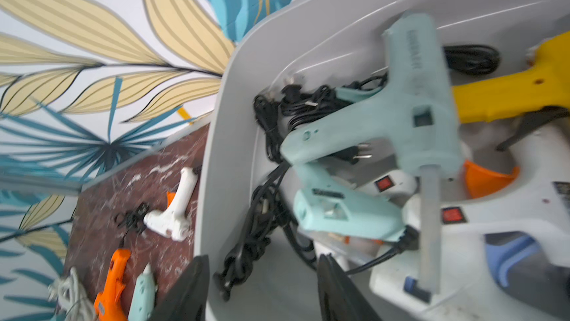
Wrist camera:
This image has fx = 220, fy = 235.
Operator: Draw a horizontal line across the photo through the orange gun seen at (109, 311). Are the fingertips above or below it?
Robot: Above
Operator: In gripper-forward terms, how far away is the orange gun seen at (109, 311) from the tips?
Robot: 155 mm
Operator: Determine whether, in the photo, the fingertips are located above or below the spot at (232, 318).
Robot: Above
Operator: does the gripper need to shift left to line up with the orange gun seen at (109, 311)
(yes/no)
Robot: Yes
